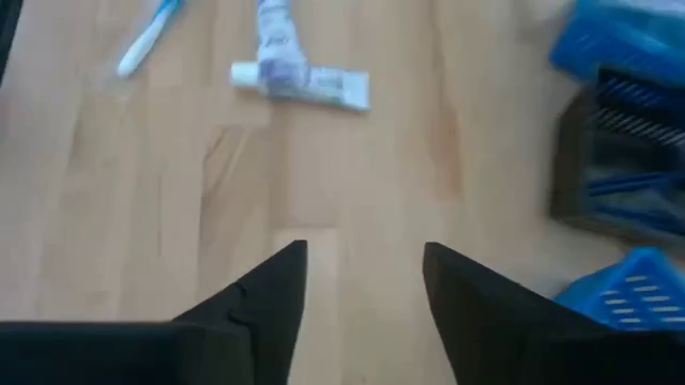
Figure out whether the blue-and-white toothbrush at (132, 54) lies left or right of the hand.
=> Should be left.
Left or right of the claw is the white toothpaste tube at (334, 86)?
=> Hmm, left.
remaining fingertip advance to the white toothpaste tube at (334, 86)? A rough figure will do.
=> About 17 centimetres, forward only.
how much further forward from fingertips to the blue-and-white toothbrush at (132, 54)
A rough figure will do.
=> Still 19 centimetres.
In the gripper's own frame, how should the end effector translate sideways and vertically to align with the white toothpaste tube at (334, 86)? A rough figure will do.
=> Shift 1 centimetre left and 4 centimetres up.
